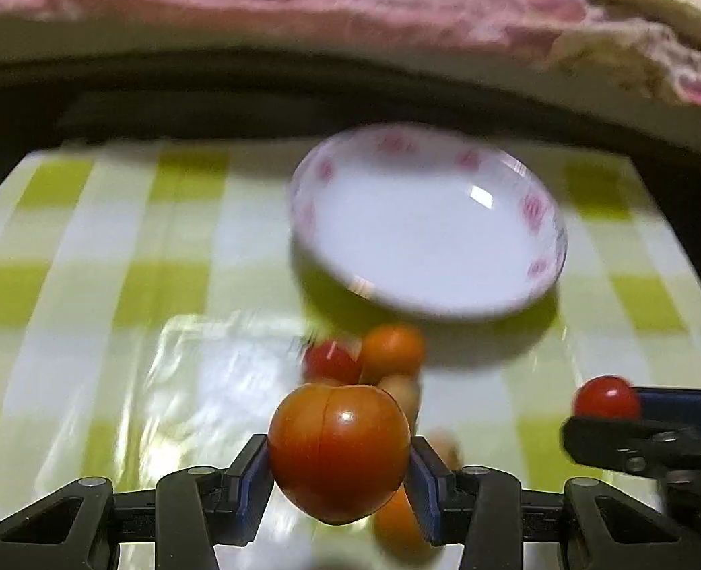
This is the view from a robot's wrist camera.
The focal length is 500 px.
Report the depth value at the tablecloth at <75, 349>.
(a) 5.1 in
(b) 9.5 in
(b) 9.5 in
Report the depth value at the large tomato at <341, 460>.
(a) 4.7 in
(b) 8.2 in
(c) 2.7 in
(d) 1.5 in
(a) 4.7 in
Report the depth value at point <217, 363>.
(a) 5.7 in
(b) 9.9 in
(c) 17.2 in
(b) 9.9 in
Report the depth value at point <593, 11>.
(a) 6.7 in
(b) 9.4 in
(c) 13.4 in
(c) 13.4 in
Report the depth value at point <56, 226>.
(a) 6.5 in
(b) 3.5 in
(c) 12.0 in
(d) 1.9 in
(c) 12.0 in
